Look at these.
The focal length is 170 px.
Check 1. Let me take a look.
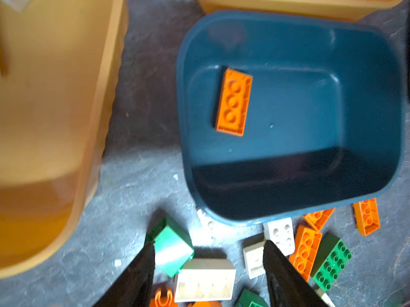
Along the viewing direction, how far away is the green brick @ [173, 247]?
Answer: 0.167 m
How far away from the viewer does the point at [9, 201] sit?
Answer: 0.157 m
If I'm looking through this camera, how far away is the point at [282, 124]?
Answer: 0.220 m
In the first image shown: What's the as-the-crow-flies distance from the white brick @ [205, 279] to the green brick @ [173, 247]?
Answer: 0.055 m
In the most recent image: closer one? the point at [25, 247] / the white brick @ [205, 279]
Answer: the point at [25, 247]
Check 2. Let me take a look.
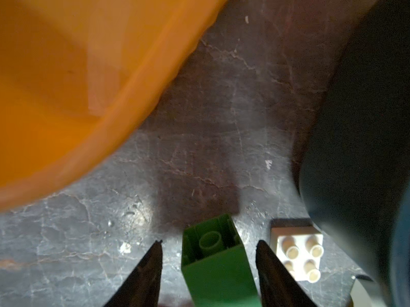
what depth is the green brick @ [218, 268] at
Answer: 0.087 m
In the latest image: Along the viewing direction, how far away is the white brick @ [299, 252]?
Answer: 0.109 m
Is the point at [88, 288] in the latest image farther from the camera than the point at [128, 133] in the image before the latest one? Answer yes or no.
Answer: no
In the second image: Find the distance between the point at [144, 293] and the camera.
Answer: 0.072 m
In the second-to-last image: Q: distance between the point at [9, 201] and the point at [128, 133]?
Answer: 0.115 m
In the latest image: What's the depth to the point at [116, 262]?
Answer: 0.111 m
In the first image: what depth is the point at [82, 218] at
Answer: 0.176 m
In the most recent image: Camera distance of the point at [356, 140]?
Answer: 0.071 m
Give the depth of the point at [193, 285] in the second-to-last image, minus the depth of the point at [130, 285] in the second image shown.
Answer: 0.117 m
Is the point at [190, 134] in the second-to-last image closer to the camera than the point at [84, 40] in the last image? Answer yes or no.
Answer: no
